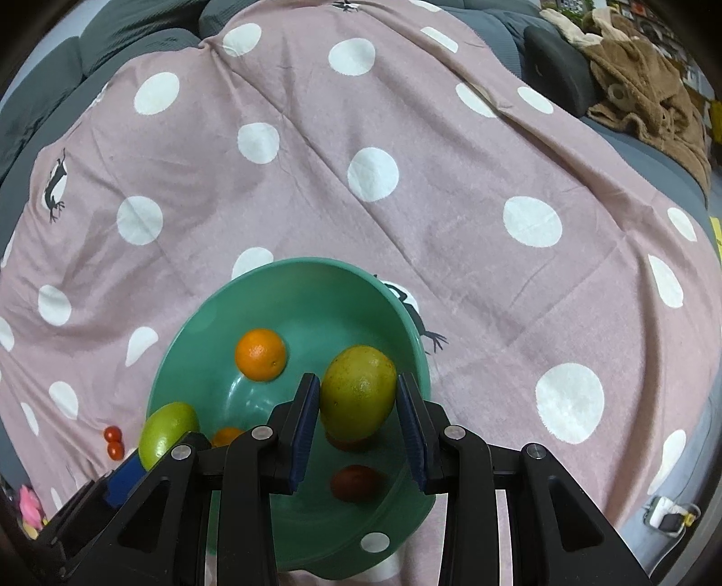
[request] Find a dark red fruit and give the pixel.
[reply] column 354, row 482
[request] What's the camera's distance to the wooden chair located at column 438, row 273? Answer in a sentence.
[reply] There isn't a wooden chair in this view.
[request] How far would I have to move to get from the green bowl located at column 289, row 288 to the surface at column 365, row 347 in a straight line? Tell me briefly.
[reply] Close to 0.12 m.
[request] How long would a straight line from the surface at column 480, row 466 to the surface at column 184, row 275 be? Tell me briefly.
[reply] Just about 0.39 m.
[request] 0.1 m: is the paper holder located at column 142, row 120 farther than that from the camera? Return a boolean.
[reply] I can't answer that: there isn't a paper holder in the photo.
